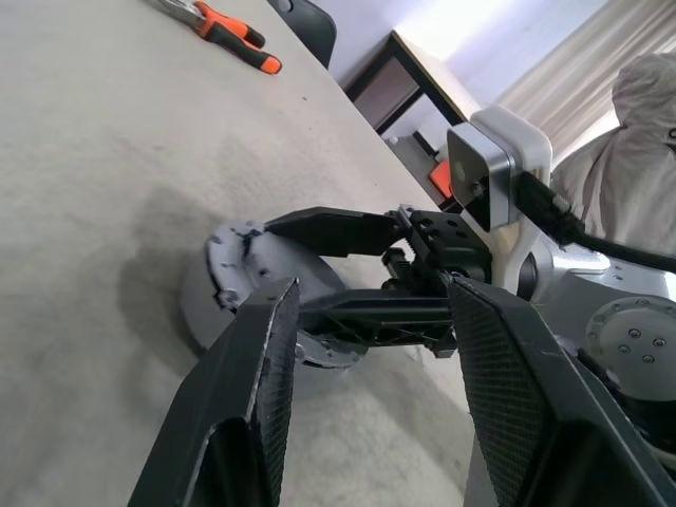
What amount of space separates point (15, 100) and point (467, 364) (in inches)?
9.14

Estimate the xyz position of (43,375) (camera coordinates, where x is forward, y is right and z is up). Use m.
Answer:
(0.134, -0.096, -0.039)

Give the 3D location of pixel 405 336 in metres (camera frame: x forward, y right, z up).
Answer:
(0.183, 0.030, -0.036)

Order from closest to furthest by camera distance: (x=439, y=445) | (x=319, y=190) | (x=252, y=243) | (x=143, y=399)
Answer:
(x=143, y=399), (x=252, y=243), (x=439, y=445), (x=319, y=190)

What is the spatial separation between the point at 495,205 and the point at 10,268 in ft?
0.627

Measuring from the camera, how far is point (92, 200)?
19.2 centimetres

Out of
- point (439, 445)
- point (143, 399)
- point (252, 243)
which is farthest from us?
point (439, 445)

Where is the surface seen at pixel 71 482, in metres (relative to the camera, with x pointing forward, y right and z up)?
(0.122, -0.079, -0.068)

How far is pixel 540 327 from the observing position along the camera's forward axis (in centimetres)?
7.1

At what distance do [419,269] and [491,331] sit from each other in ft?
0.440

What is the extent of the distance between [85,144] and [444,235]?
0.189 metres

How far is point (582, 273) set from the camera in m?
0.228

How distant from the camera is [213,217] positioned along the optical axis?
0.798 feet

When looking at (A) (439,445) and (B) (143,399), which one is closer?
(B) (143,399)

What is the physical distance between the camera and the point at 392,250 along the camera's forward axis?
24.5cm

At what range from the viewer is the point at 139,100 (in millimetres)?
260

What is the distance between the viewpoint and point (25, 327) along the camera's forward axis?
0.139m

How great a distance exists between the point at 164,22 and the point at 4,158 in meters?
0.220

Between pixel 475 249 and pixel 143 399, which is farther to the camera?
pixel 475 249

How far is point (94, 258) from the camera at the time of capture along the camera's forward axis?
17.4 cm

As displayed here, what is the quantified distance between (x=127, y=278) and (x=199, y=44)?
260 millimetres

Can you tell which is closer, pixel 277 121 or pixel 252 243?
pixel 252 243

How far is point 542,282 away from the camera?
22.6 cm
